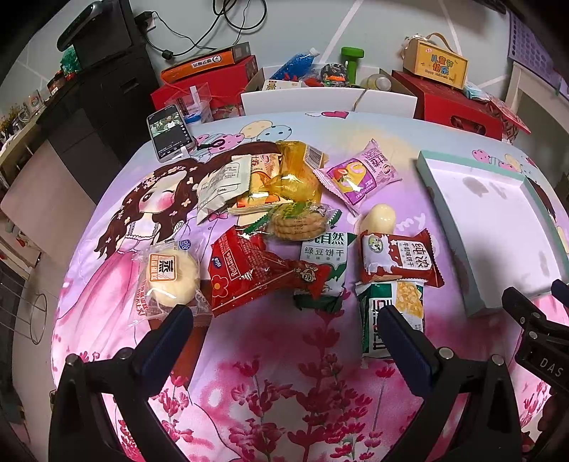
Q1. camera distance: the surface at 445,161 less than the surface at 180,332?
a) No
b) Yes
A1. a)

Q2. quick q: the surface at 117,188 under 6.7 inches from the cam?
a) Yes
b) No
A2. b)

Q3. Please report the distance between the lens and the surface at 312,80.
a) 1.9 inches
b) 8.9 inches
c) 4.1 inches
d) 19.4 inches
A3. d)

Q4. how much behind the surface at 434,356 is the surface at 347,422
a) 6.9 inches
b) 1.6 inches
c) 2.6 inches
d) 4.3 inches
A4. c)

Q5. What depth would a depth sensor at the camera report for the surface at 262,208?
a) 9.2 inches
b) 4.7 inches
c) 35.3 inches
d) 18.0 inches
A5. a)

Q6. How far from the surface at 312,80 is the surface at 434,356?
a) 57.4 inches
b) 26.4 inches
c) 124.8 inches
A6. b)

